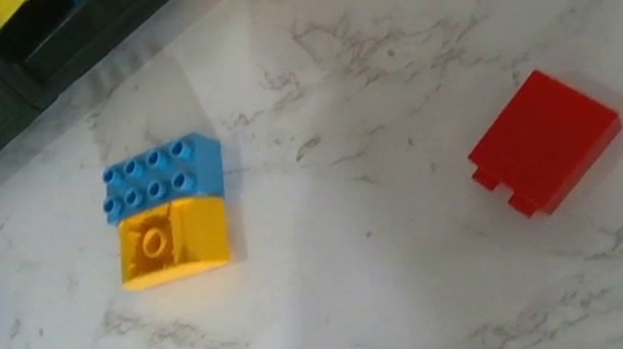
Is the red lego at [542, 141] down or up from the yellow lego at [177, 240] as it appears in the image?
Up
Horizontally in the photo, is the path from the yellow lego at [177, 240] to the red lego at [542, 141] to the right or to the left?
Right
Is the red lego at [542, 141] too wide for a 2 cm grip? Write 1 for yes and 0 for no.
1
